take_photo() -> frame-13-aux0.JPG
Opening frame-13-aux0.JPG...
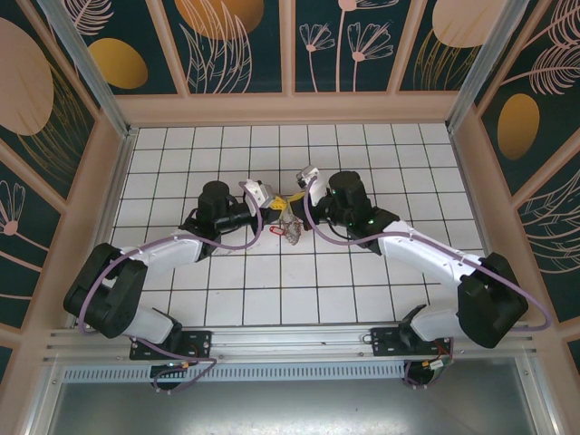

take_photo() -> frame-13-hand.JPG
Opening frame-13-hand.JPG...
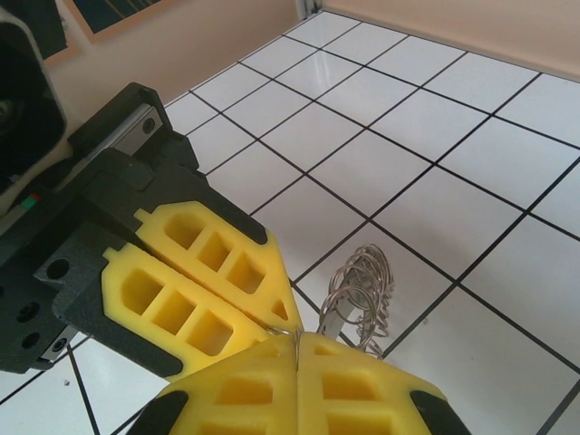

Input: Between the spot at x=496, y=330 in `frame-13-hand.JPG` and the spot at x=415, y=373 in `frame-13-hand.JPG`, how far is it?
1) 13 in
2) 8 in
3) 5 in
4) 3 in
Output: 4
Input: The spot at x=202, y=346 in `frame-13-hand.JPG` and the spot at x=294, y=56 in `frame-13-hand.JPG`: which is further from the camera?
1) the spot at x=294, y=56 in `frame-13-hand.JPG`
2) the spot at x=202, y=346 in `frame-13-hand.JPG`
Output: 1
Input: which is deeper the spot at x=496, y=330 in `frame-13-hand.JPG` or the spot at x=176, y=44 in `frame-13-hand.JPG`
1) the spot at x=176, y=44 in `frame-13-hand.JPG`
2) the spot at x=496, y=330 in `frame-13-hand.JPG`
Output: 1
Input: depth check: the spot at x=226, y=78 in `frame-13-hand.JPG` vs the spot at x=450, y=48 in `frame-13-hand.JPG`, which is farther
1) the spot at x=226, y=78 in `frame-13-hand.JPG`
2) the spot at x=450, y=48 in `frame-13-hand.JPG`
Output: 1
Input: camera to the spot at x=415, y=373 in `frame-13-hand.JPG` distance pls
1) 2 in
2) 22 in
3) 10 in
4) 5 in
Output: 3
